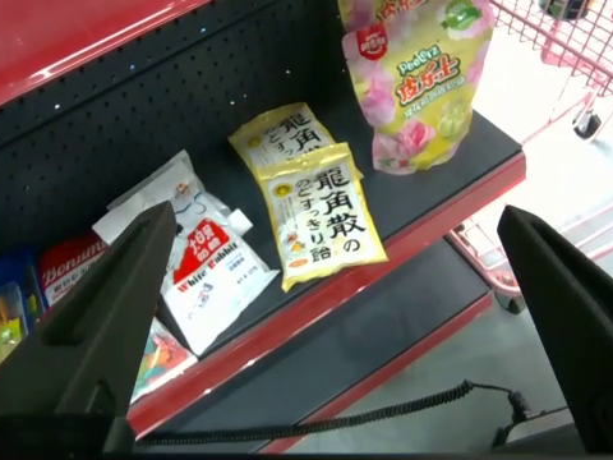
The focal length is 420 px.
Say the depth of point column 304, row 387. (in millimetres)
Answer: Approx. 847 mm
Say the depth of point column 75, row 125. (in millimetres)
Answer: Approx. 533 mm
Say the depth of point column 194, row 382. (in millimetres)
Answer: Approx. 501 mm
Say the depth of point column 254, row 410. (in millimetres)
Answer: Approx. 838 mm
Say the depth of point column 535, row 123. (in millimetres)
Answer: Approx. 1177 mm
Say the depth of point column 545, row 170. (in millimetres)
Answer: Approx. 1109 mm
